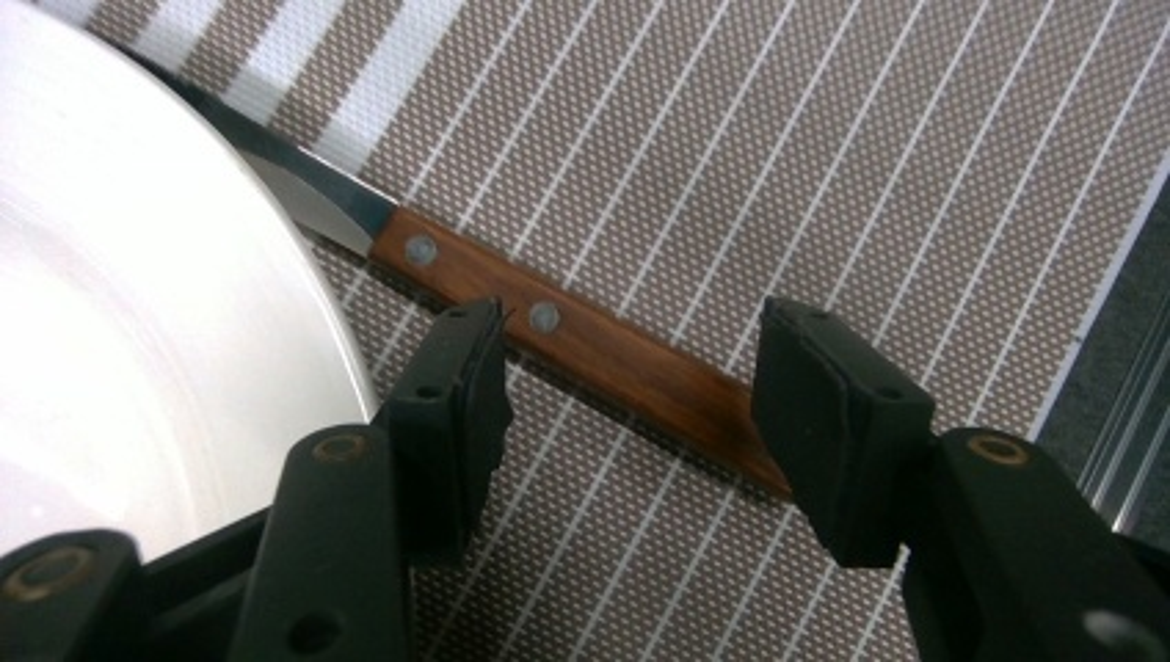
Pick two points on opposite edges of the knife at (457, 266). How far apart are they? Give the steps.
Real size ≈ 1.3 cm
Endpoints: (439, 299), (471, 241)
Apparent size = √((471 − 439)² + (299 − 241)²) = 66 px
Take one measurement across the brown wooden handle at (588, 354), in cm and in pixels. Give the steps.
Real size ≈ 1.5 cm
Endpoints: (574, 379), (611, 315)
Apparent size = √((611 − 574)² + (379 − 315)²) = 74 px
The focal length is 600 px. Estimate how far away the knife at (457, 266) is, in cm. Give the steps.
Distance = focal length × real size / apparent size = 600 × 1.3 / 66 = 11.8 cm
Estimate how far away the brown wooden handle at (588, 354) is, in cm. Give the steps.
Distance = focal length × real size / apparent size = 600 × 1.5 / 74 = 12.2 cm
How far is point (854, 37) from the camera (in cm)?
13.4
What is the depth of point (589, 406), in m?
0.126
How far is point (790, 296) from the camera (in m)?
0.130
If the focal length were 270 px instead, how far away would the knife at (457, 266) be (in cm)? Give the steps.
Distance = focal length × real size / apparent size = 270 × 1.3 / 66 = 5.3 cm
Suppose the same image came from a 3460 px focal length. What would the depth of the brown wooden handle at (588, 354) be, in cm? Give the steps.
Distance = focal length × real size / apparent size = 3460 × 1.5 / 74 = 70.1 cm
